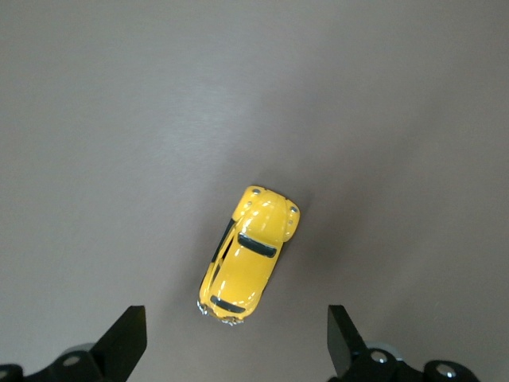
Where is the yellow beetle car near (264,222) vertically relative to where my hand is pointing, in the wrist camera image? 3.8 cm up
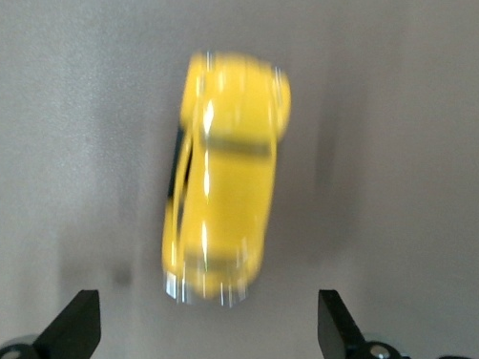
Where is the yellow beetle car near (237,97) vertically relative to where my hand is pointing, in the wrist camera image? 8.6 cm up
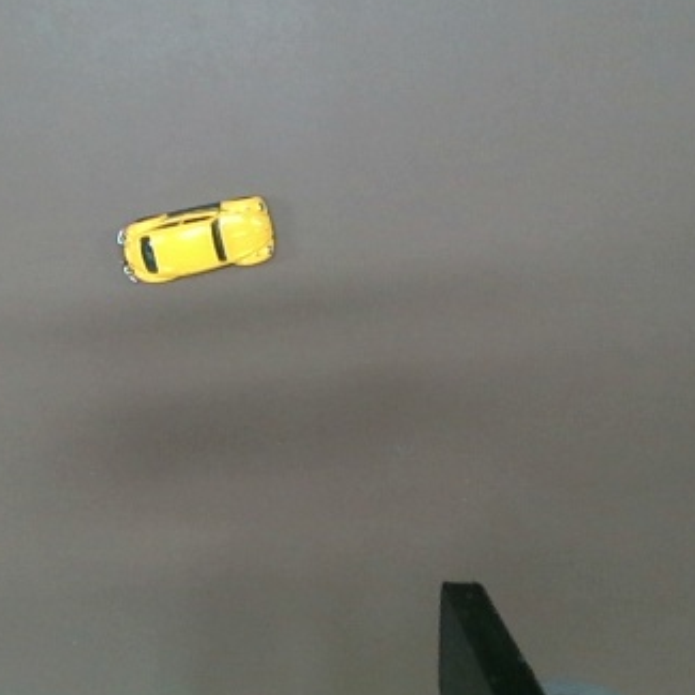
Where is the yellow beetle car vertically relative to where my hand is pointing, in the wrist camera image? 5.8 cm up
